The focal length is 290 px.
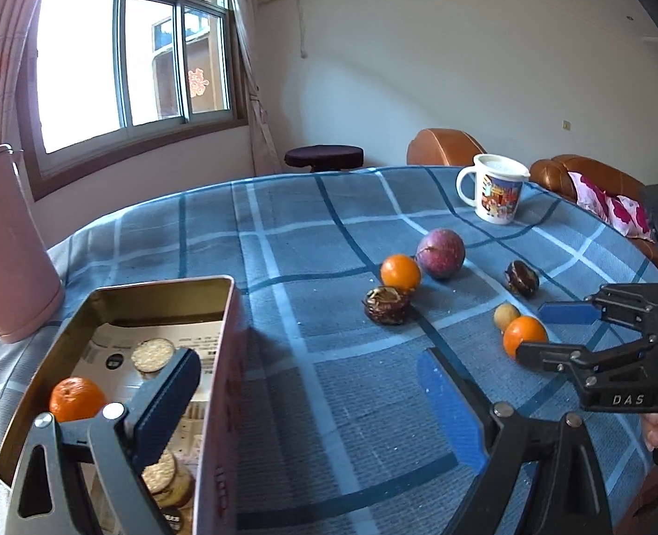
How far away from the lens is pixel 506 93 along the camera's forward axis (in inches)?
70.37

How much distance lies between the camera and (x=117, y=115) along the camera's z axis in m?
0.97

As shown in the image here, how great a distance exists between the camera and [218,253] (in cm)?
31.6

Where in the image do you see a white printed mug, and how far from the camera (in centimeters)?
[495, 193], 38.2 centimeters

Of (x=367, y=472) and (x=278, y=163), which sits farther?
(x=278, y=163)

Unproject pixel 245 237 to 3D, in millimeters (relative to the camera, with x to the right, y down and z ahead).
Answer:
(-103, -37, 340)

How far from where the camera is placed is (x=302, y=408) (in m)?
0.16

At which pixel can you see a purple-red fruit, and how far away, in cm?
[440, 252], 25.9 cm

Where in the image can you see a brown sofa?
(592,173)

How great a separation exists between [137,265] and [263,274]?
17.4cm

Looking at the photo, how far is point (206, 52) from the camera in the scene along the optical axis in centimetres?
157.9

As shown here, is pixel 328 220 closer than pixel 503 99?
Yes

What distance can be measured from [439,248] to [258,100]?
7.727 ft

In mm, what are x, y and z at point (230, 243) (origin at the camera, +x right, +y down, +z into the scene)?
(-119, -30, 329)

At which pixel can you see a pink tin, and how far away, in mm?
(223,372), 141 mm

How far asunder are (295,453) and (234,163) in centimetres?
218.8

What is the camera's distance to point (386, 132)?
2245 mm

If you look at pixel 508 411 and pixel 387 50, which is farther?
pixel 387 50

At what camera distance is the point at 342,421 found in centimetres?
15.0

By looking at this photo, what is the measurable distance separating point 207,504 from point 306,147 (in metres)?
2.42

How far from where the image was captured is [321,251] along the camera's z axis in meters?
0.33
